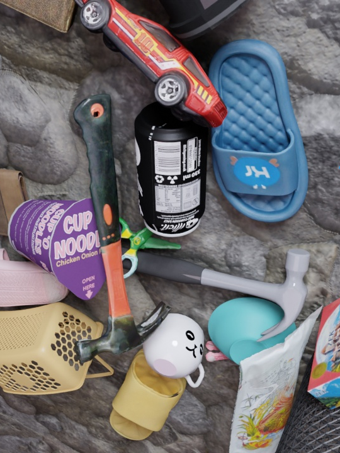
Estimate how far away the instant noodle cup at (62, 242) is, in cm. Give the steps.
Edge pixels: (83, 198), (82, 299)
Actual size ≈ 13.8 cm
Size in the image = sqrt((83 - 82)^2 + (299 - 198)^2) = 101 px
Focal length ≈ 580 px
Distance from the camera = focal length * actual size / size in the image = 580 * 13.8 / 101 = 79.2 cm
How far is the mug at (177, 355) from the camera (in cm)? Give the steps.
Edge pixels: (173, 313), (173, 378)
Actual size ≈ 9.9 cm
Size in the image = 378 - 313 = 65 px
Distance from the camera = focal length * actual size / size in the image = 580 * 9.9 / 65 = 88.3 cm
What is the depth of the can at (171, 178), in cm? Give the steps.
Edge pixels: (165, 107), (165, 237)
Actual size ≈ 15.0 cm
Size in the image = 237 - 107 = 130 px
Distance from the camera = focal length * actual size / size in the image = 580 * 15.0 / 130 = 66.9 cm
